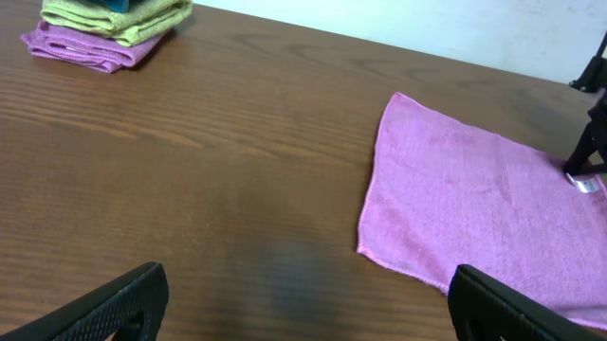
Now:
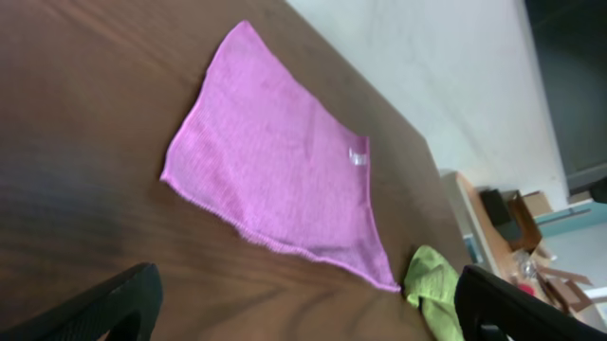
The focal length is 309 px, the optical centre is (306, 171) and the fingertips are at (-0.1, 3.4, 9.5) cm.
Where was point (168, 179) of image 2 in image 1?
[364, 251]
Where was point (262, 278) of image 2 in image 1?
out of view
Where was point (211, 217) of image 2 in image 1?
[413, 282]
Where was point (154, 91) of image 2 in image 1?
[338, 180]
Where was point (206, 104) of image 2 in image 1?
[381, 176]
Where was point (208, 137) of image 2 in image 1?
[390, 205]
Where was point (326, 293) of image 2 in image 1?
out of view
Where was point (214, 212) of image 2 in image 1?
[414, 277]
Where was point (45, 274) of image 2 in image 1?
out of view
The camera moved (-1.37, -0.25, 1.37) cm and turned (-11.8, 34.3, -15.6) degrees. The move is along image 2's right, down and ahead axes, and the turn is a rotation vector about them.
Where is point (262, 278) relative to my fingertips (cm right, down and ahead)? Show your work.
Match in image 1: out of view, so can't triangulate
Depth by eye: about 27.0 cm
Right of the camera: about -3.9 cm
Down from the camera: about 9.5 cm
From the fingertips = (right, down, depth) - fingertips = (-3.9, 9.5, 27.0) - (-0.1, 3.4, 9.5) = (-3.8, 6.1, 17.5) cm
Between the fingers? no
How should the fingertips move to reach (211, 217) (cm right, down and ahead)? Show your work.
Match in image 1: (413, 282)
Lens distortion: small, but there's too little parallax to triangulate reliably
Depth by eye: about 25.7 cm
Right of the camera = (x - centre x) * depth / focal length = (211 - 306) * 25.7 / 309 = -7.9 cm
Down from the camera = (y - centre y) * depth / focal length = (217 - 171) * 25.7 / 309 = 3.8 cm
From the fingertips = (right, down, depth) - fingertips = (-7.9, 3.8, 25.7) - (-0.1, 3.4, 9.5) = (-7.8, 0.4, 16.2) cm
Between the fingers? no
